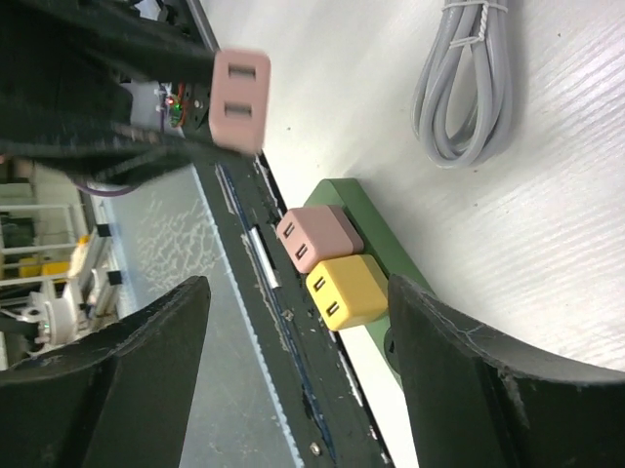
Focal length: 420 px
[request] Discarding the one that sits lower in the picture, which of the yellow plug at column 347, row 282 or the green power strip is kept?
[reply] the green power strip
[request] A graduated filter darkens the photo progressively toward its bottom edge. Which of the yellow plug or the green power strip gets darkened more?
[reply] the yellow plug
